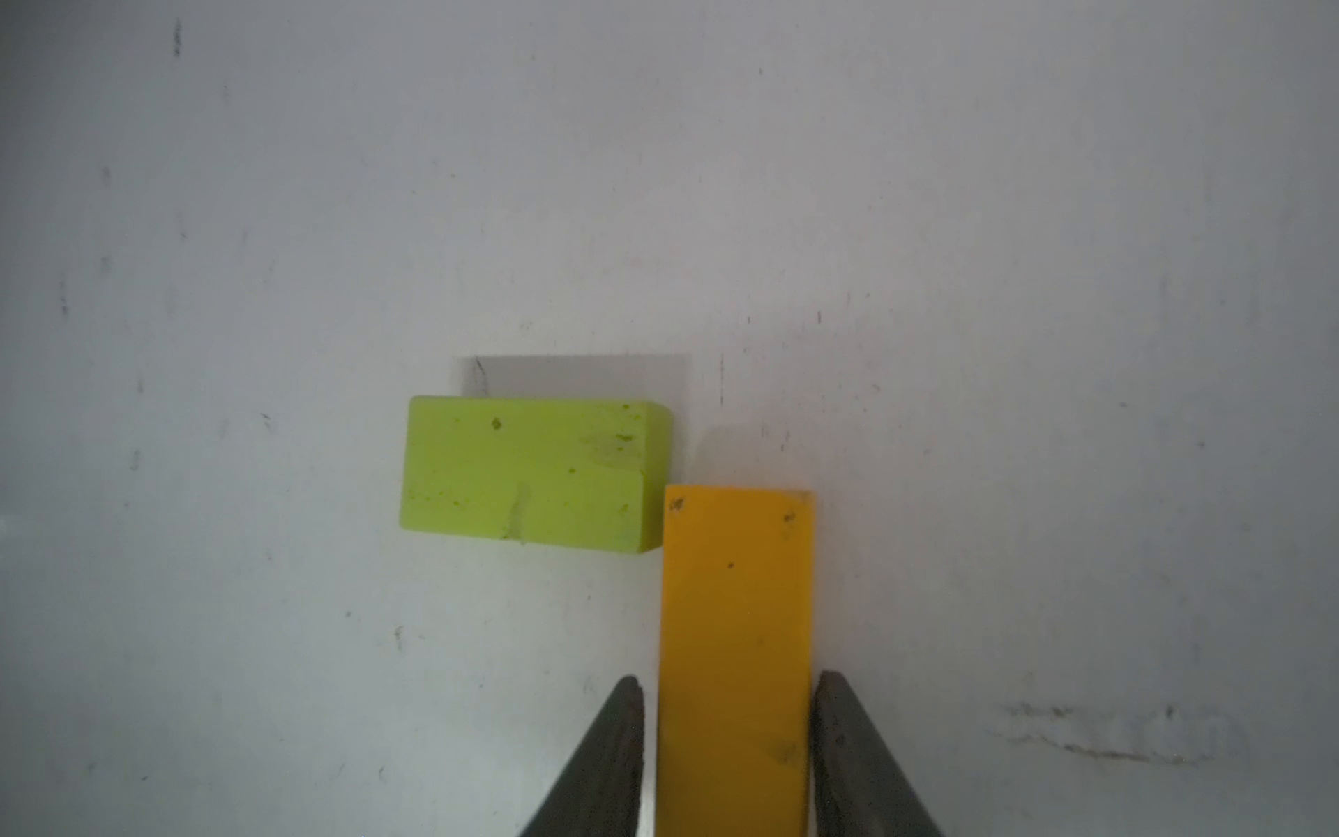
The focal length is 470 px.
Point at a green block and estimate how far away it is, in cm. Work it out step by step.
Pixel: (533, 474)
Edges: (404, 458), (667, 479)
Size in pixels = √((667 − 404)² + (479 − 458)²) = 264 px
Physical size ≈ 5.8 cm
Depth = focal length × physical size ÷ size in pixels = 470 × 5.8 ÷ 264 = 10.3 cm
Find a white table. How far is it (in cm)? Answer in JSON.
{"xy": [291, 217], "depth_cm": 13.6}
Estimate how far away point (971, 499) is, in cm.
8.8
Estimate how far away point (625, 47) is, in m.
0.112
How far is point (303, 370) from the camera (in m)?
0.131
